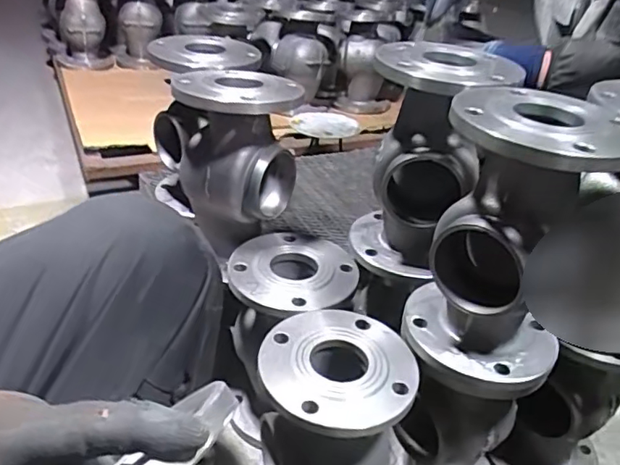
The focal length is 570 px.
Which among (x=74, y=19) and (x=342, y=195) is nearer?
(x=342, y=195)

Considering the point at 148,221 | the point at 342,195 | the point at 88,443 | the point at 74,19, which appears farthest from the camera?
the point at 74,19

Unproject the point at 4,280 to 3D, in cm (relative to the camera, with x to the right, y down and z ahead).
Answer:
(-20.1, 3.2, 37.5)

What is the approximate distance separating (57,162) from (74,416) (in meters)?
1.46

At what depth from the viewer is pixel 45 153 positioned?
163.5 centimetres

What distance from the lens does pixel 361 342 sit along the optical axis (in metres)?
0.66

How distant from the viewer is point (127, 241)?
14.96 inches

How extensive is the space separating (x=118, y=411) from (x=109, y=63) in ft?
6.36

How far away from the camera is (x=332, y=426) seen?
568 millimetres

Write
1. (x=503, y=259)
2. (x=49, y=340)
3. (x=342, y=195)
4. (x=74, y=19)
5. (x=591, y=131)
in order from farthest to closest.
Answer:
(x=74, y=19), (x=342, y=195), (x=503, y=259), (x=591, y=131), (x=49, y=340)

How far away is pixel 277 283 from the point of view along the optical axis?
0.75 m

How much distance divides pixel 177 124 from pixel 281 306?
1.234ft

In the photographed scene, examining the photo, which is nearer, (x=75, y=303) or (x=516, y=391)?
(x=75, y=303)

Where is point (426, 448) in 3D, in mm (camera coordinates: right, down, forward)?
(149, 275, 722)

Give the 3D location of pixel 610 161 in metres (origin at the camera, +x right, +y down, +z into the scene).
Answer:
(0.252, -0.060, 0.476)

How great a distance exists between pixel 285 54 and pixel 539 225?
126.7 centimetres

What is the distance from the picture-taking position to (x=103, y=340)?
36.6cm

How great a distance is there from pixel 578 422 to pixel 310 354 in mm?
362

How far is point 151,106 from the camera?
1706mm

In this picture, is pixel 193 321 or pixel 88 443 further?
pixel 193 321

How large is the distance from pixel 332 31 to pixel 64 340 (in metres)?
1.58

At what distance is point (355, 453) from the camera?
2.133 ft

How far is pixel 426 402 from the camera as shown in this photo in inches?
28.02
